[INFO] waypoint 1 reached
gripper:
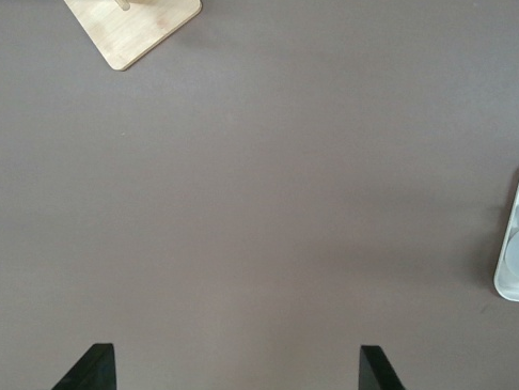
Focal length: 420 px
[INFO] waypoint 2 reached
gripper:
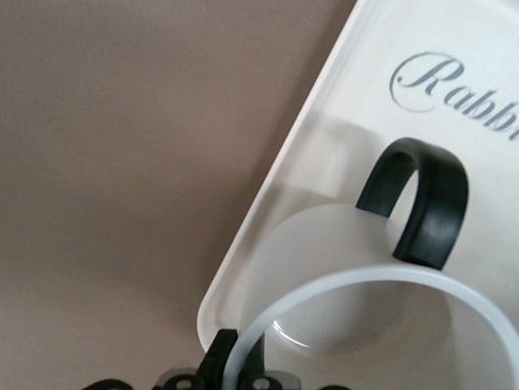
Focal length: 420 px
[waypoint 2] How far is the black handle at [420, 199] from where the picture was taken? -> 11.7 centimeters from the camera.
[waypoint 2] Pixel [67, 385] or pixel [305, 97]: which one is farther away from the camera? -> I'd go with pixel [67, 385].
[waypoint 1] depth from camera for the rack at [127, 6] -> It's 53.9 centimeters away.
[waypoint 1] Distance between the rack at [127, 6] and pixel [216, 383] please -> Best guess: 59.1 centimeters.
